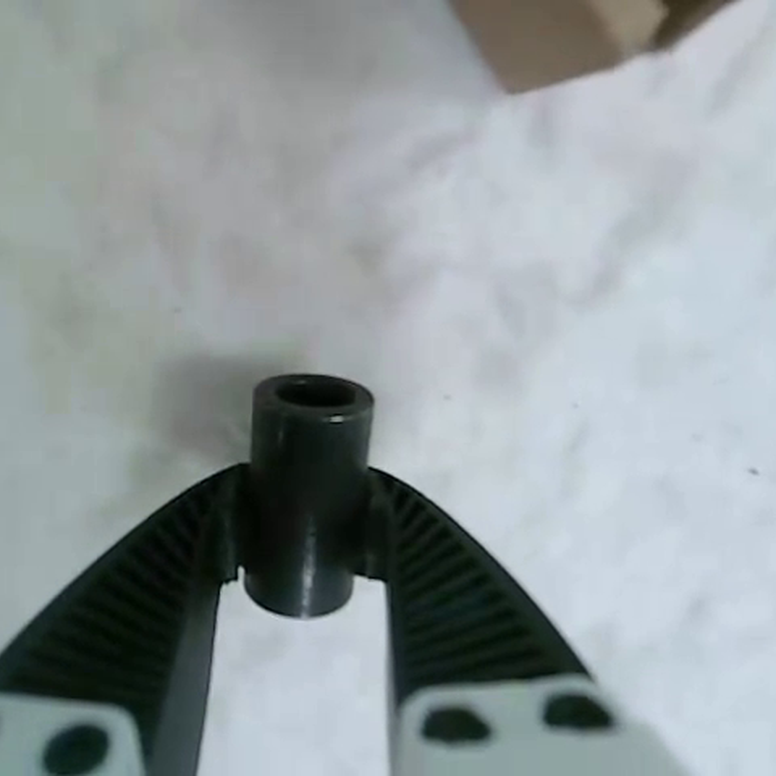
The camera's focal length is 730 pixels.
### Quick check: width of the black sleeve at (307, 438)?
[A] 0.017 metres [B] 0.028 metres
A

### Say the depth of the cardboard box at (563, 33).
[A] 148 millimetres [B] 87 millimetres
B

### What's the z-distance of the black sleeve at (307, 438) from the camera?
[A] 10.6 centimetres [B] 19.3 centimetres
A

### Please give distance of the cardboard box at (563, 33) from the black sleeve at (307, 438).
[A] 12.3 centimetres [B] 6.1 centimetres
B

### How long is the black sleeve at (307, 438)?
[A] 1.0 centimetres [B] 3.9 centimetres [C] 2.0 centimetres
B

